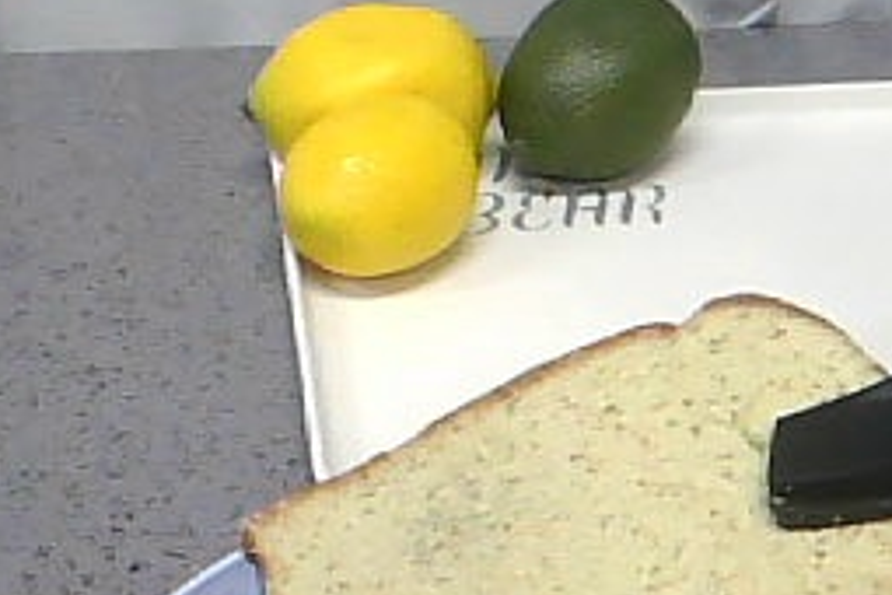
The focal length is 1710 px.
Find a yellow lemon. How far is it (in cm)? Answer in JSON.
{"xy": [379, 183], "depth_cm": 54.9}
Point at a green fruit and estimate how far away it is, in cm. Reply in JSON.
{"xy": [606, 71], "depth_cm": 60.4}
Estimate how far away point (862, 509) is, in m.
0.325
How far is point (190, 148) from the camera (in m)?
0.653
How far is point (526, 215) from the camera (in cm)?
61.8
